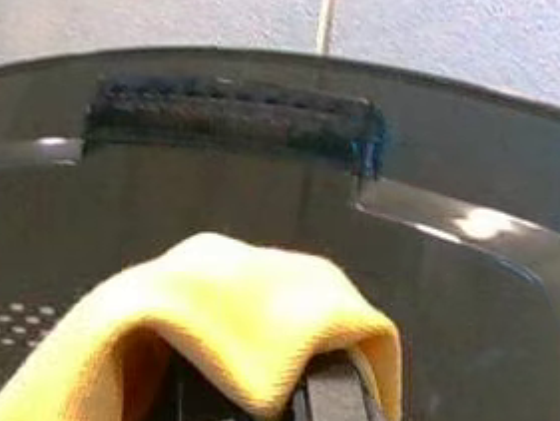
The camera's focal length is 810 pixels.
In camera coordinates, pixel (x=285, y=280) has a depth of 0.089 m.
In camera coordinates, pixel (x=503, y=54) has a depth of 0.561 m.
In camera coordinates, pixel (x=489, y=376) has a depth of 0.327 m.
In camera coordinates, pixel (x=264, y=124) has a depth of 0.385 m.
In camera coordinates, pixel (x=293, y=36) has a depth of 0.609 m.
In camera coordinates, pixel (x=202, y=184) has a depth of 0.388 m.
